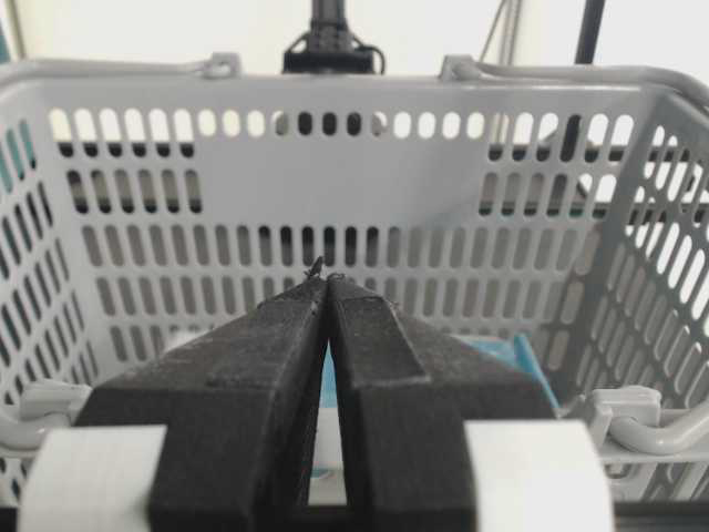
### Using depth, how far is the spot at (x=558, y=346) from the basket wall located at (x=334, y=166) (cm)? Answer in JSON.
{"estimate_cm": 24.6}

### What's the camera's distance to the basket wall located at (x=334, y=166) (cm)? Answer in JSON.
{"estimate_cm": 52.0}

### Give the depth of the spot at (x=104, y=300) relative to the camera. I need it in cm. Answer in JSON.
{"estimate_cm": 58.8}

### Is the spot at (x=95, y=108) in excess of 60cm from the lens? Answer in JSON.
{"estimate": false}

### Estimate depth: the spot at (x=412, y=297). I need it in cm. Answer in JSON.
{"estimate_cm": 58.2}

